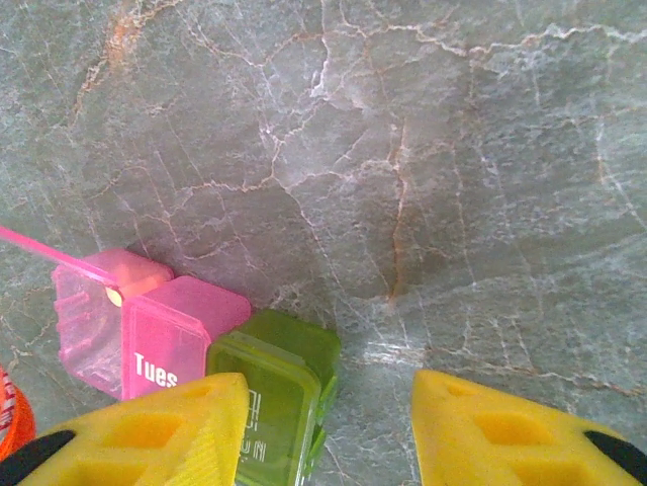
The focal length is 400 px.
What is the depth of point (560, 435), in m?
0.06
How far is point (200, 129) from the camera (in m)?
0.11
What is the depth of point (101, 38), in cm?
11.2
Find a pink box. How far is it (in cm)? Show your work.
Pixel: (174, 321)
Opposite edges: (123, 347), (250, 309)
Span in pixels = sqrt((250 - 123)**2 + (347 - 309)**2) = 133 px
True span ~ 3.6 cm
Distance = focal length * true span / span in pixels = 400 * 3.6 / 133 = 10.8 cm
